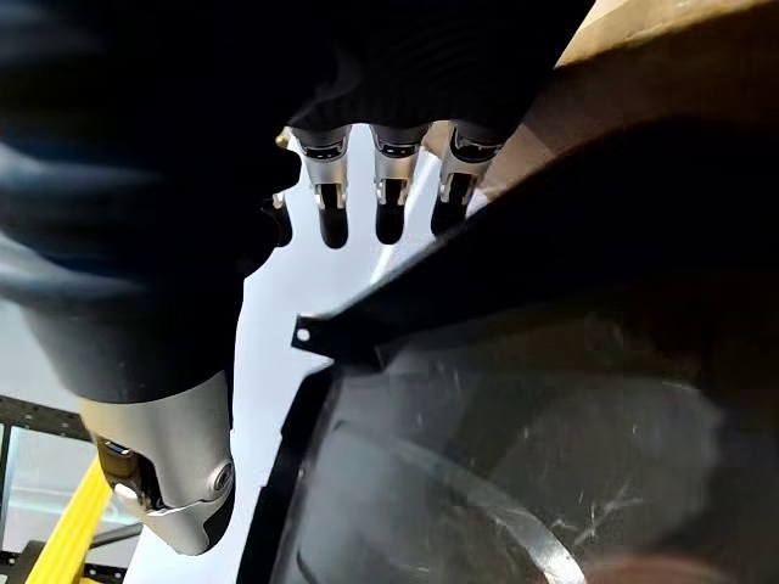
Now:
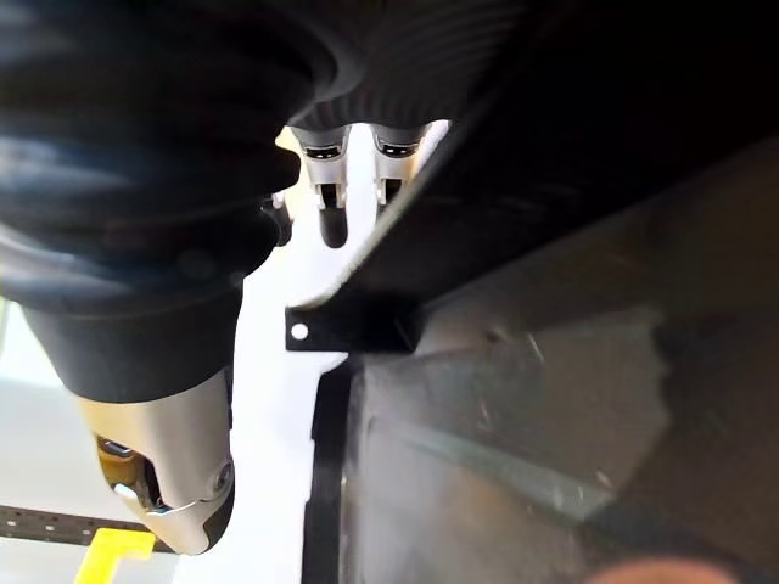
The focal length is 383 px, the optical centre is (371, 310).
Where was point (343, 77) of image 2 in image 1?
on the gripper
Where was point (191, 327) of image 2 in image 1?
on the gripper
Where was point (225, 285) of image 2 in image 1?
on the gripper
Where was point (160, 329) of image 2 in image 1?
on the gripper
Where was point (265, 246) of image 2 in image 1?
on the gripper
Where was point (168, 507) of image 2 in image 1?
on the gripper
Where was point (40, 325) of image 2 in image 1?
on the gripper
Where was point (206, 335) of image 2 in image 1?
on the gripper
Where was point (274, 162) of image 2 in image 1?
on the gripper
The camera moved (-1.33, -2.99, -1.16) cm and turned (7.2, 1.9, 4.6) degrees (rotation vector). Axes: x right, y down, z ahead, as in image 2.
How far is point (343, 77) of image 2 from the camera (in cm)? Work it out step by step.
In image 1: it moves with the camera, so can't triangulate
Estimated depth ≈ 6.1 cm
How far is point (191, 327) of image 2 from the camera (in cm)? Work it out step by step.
In image 1: it moves with the camera, so can't triangulate
Estimated depth ≈ 6.7 cm
